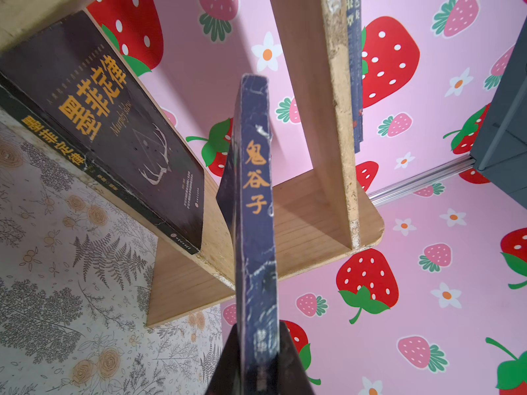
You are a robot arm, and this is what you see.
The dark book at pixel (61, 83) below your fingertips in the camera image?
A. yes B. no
B
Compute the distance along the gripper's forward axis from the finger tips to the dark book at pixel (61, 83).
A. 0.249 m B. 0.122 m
B
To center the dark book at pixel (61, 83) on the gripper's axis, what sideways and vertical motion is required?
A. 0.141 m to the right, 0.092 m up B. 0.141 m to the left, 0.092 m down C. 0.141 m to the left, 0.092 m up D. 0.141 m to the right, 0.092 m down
C
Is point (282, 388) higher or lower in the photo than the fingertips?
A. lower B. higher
A
